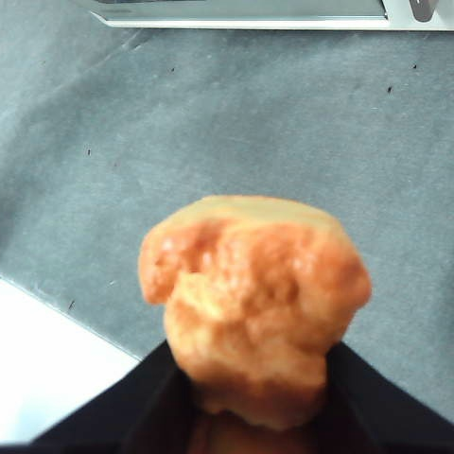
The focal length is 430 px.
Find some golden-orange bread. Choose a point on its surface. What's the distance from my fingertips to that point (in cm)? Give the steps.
Where the fingertips would meet: pixel (253, 328), depth ≈ 12.3 cm
Golden-orange bread: pixel (262, 281), depth ≈ 8.1 cm
Ahead = object depth - fingertip depth = 8.1 - 12.3 = -4.2 cm
Right of the fingertips ≈ 0.1 cm
Down from the fingertips ≈ -1.9 cm
Straight-line distance = √(ahead² + right² + down²) = √((-4.2)² + 0.1² + (-1.9)²) = 4.6 cm
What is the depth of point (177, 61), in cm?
42.3
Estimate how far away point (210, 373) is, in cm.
8.2
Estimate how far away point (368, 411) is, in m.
0.073
